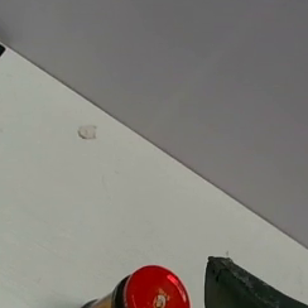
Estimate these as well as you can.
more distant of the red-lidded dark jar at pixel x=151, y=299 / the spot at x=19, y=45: The spot at x=19, y=45
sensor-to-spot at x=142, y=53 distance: 63.5 centimeters
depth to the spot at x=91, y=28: 62.9 centimeters
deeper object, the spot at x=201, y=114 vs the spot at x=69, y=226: The spot at x=201, y=114
